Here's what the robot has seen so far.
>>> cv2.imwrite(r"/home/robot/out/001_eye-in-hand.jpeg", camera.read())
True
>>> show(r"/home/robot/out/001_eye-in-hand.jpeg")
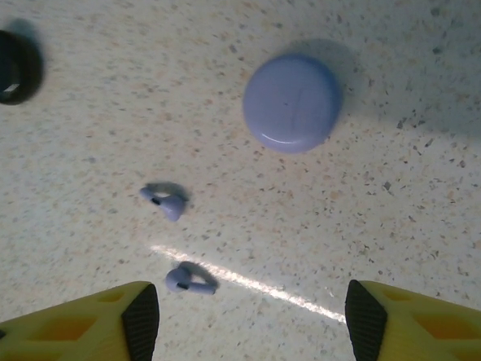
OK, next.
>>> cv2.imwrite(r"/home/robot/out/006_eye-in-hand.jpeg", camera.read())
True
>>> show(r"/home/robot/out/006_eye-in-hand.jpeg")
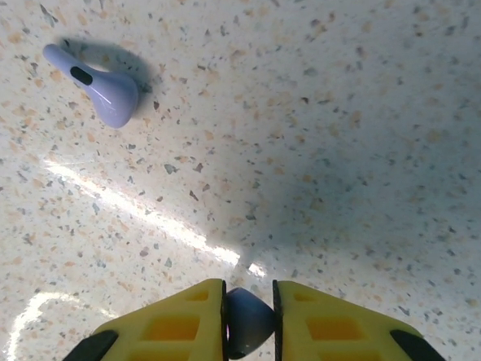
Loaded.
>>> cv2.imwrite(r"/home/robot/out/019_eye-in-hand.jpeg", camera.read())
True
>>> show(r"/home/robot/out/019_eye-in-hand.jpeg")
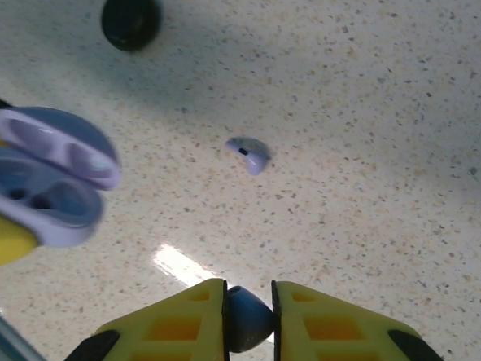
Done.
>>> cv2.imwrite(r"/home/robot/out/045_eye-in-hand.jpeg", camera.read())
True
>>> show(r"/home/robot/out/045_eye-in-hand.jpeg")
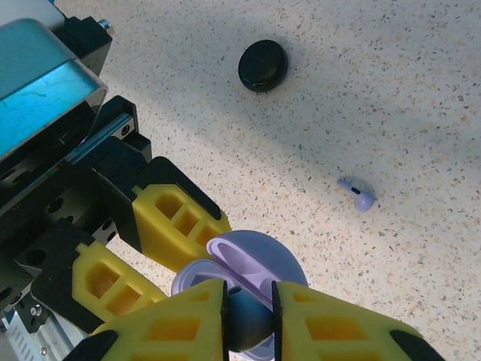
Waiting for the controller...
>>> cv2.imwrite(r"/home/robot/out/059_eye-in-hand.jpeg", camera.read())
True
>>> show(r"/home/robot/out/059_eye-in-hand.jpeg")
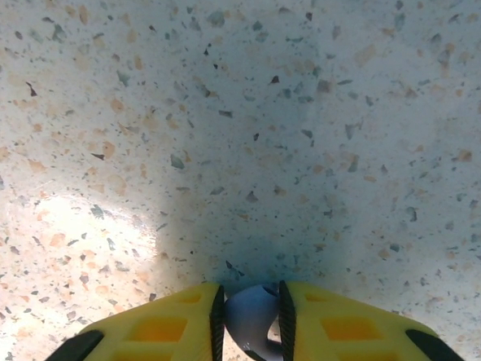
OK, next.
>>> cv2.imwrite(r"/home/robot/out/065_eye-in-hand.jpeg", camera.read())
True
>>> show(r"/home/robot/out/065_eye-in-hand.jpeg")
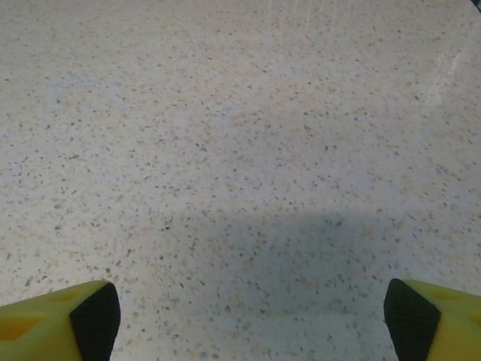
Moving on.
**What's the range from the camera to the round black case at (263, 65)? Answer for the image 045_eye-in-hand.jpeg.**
About 29 cm

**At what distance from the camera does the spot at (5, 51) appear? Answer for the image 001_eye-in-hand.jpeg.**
About 21 cm

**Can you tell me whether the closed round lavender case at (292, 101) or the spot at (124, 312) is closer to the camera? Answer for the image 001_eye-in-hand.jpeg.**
The spot at (124, 312)

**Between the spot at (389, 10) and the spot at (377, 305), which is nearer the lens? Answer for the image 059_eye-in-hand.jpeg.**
The spot at (389, 10)

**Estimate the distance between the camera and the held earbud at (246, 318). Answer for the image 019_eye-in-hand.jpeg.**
About 8 cm

